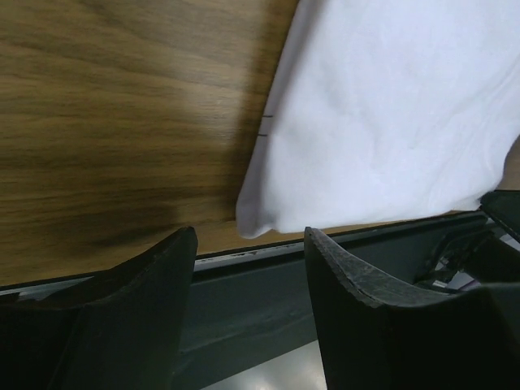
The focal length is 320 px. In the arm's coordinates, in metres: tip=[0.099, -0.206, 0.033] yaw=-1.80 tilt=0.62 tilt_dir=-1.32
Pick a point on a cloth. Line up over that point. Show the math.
Cloth: pixel (391, 122)
Going straight down, the gripper lands at: (226, 207)
Error right in the image ≈ 0.091 m
Error up in the image ≈ 0.033 m
Image right, in the arm's axes = (cos(yaw), sin(yaw)) = (cos(-1.80), sin(-1.80)) = (-0.227, -0.974)
Image up, in the arm's axes = (-sin(yaw), cos(yaw)) = (0.974, -0.227)
Move = error right · image right + error up · image up = 0.091 · (-0.227, -0.974) + 0.033 · (0.974, -0.227) = (0.011, -0.096) m
New position = tip + move = (0.099, -0.206) + (0.011, -0.096) = (0.110, -0.302) m
Length of the move = √(0.011² + (-0.096)²) = 0.097 m
Lined up to begin with (within 0.02 m)? 0.097 ≥ 0.02, so no
